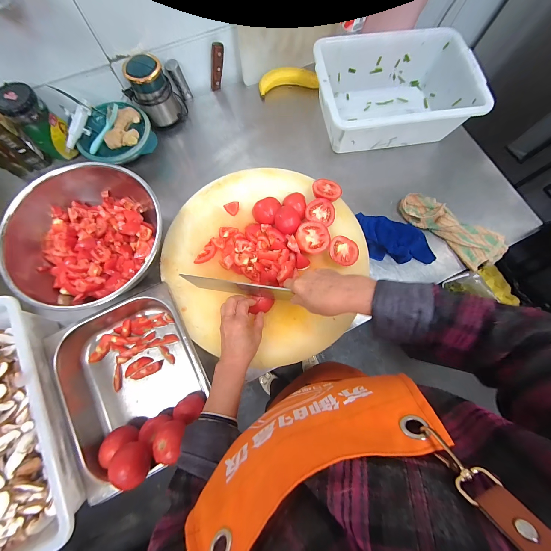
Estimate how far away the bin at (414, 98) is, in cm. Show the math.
Opposite edges: (318, 100), (486, 79)
True size: about 46.1 cm
Size in the image = sqrt((486 - 318)^2 + (100 - 79)^2) = 169 px
Focal length: about 240 px
Distance from the camera = focal length * true size / size in the image = 240 * 46.1 / 169 = 65.5 cm
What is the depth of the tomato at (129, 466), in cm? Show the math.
Opposite edges: (129, 442), (129, 490)
True size: about 8.5 cm
Size in the image = 490 - 442 = 48 px
Distance from the camera = focal length * true size / size in the image = 240 * 8.5 / 48 = 42.5 cm
